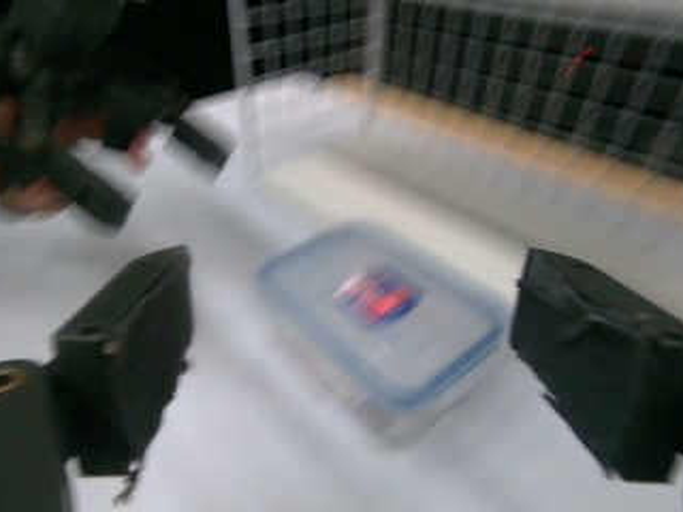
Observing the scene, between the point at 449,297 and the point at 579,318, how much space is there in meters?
0.171

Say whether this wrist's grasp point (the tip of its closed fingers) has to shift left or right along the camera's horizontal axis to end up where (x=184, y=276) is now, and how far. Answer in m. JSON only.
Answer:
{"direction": "left", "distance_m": 0.031}

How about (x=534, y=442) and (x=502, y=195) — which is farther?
(x=502, y=195)

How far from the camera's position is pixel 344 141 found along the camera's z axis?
1.573 ft

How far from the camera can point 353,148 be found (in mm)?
468

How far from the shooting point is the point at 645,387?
70 millimetres

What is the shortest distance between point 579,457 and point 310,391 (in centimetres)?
13.9

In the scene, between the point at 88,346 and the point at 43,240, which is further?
the point at 43,240

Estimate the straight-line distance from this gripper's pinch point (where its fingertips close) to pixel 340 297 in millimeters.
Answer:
139

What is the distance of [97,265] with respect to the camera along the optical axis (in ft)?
1.113

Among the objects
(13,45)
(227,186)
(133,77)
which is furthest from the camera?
(227,186)

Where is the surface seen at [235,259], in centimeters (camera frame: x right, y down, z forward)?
(-8.2, 0.3, 35.0)

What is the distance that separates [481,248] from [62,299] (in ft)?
0.984

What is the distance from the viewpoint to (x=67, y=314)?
0.982ft

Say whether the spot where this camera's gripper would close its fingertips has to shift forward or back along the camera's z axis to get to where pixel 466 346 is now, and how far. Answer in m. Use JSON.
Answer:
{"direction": "forward", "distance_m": 0.110}

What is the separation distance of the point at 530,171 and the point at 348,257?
246 millimetres

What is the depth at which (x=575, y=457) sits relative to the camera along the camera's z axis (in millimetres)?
236

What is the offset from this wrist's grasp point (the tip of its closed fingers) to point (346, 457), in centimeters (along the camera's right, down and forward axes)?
(0.2, 9.2, 11.8)

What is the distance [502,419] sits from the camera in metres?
0.252

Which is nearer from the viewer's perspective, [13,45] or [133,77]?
[13,45]

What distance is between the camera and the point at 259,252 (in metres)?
0.357

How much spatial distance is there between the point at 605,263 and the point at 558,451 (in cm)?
15.1

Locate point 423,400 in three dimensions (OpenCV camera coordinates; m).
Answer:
(0.035, 0.061, 0.200)

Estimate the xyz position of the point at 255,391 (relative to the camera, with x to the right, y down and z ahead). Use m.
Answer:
(-0.049, 0.077, 0.259)

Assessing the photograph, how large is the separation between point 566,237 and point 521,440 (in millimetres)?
173

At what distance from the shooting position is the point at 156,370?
7.6cm

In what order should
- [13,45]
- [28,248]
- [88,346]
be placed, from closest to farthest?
[88,346] → [13,45] → [28,248]
